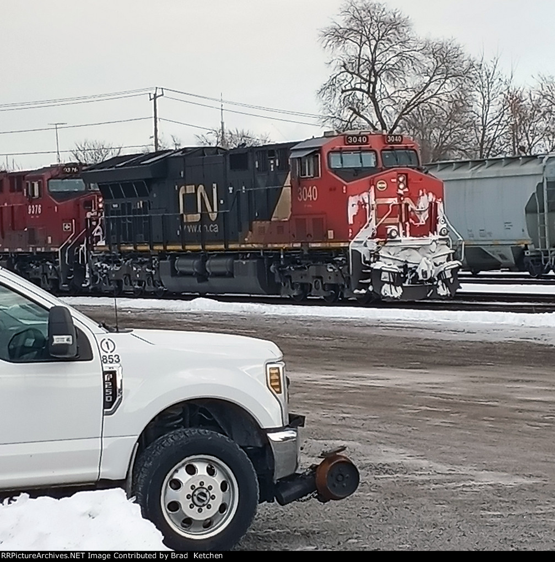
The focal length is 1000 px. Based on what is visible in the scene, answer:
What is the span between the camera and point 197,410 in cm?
626

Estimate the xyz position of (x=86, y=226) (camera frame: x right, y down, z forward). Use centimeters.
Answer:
(-567, -163, 2967)

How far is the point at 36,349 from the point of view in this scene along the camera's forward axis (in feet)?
18.7

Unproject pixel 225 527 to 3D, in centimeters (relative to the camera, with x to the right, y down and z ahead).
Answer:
(-30, 142, 578)

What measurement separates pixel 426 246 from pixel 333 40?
3585cm

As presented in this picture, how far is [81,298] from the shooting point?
27.2 meters

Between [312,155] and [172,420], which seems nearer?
[172,420]

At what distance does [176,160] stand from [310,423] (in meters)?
16.9

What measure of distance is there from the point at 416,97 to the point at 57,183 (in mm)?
27350

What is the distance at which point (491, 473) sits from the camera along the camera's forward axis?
7.81 meters

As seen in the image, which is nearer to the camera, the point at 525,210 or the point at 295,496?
the point at 295,496

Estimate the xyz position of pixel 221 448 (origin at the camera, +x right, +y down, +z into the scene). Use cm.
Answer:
(-33, 98, 585)

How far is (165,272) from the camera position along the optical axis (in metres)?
26.4

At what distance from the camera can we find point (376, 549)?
6.03 meters

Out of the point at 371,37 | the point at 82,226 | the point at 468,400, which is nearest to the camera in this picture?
the point at 468,400

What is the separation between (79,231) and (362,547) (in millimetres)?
24678

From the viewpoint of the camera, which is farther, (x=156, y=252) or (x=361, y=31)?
(x=361, y=31)

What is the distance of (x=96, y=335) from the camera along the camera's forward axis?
580cm

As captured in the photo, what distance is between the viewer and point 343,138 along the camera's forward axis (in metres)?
22.2

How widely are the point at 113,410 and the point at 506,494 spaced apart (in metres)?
3.09

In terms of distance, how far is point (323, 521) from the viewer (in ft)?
21.9

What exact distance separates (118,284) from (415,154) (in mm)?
9861

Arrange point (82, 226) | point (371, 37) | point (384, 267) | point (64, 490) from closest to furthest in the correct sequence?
point (64, 490), point (384, 267), point (82, 226), point (371, 37)
